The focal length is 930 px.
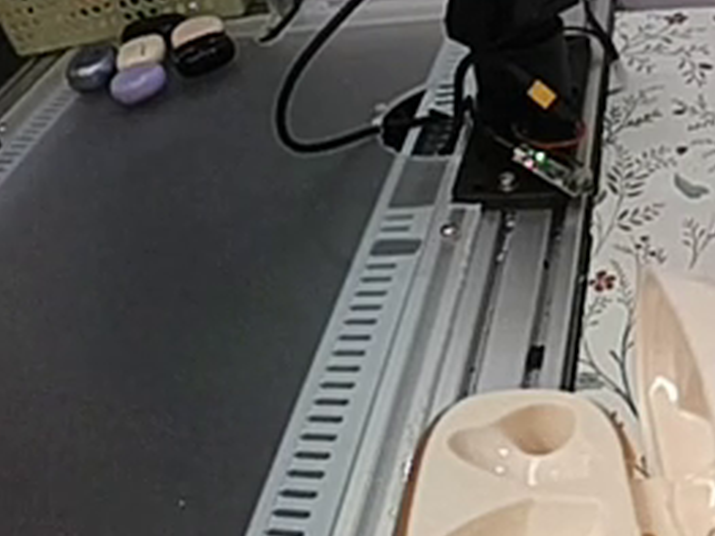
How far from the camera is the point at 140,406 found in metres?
0.486

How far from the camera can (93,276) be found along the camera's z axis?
1.932ft

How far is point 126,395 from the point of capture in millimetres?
495

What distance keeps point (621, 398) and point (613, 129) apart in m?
0.225

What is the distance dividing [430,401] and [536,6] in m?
0.230

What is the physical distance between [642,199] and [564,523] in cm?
46.1

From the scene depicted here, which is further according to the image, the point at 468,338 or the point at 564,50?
the point at 564,50

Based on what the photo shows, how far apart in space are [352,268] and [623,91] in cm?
23.3

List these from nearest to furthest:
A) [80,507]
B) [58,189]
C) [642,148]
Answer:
[80,507] → [642,148] → [58,189]

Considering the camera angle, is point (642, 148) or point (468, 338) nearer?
point (468, 338)

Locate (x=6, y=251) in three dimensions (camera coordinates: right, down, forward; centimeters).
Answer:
(-25.1, -0.6, 63.5)

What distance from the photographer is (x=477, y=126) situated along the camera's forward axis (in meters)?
0.586

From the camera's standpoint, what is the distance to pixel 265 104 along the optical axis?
0.706 metres

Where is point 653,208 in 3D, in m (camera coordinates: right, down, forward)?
(0.167, -0.032, 0.506)

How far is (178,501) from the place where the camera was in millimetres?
430

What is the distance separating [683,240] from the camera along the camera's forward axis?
1.566 ft

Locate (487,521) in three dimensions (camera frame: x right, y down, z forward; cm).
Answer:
(1.1, 2.3, 8.1)

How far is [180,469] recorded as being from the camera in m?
0.447

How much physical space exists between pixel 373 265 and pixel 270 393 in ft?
0.335

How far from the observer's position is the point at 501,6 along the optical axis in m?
0.503

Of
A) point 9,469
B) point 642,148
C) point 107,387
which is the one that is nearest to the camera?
point 9,469

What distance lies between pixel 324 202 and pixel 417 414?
0.196 m

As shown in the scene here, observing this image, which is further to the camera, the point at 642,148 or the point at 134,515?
the point at 642,148
